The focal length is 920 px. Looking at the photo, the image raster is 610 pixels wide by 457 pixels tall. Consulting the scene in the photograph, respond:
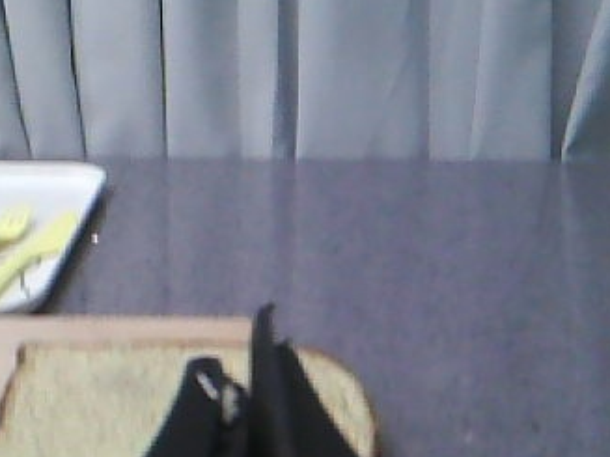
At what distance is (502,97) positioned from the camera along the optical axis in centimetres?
78.0

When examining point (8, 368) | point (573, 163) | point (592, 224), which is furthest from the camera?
point (573, 163)

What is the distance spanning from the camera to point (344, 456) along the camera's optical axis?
89 millimetres

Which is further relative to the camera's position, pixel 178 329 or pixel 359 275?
pixel 359 275

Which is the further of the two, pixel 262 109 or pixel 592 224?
pixel 262 109

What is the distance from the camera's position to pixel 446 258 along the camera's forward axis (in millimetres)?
590

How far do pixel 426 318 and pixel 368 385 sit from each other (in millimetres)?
82

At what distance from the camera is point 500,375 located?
1.468ft

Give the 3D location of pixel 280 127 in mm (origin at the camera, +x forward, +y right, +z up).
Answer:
(806, -21, 89)

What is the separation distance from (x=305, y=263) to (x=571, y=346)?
167mm

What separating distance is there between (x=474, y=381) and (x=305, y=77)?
0.398 m

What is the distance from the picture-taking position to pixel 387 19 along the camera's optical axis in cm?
76.5

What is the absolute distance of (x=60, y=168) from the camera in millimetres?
704

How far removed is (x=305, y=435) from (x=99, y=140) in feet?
2.393

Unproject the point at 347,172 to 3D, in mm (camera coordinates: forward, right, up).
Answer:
(765, 35, 47)

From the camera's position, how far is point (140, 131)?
0.791 metres

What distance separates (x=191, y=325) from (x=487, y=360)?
0.476ft

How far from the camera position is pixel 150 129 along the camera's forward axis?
0.791m

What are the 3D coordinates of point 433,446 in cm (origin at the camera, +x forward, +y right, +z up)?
(38.9, 5.2, -8.9)

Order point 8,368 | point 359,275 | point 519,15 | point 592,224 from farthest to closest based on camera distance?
1. point 519,15
2. point 592,224
3. point 359,275
4. point 8,368

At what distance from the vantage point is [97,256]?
577 mm

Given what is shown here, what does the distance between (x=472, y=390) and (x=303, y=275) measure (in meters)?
0.153

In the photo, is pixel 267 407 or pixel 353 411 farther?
pixel 353 411
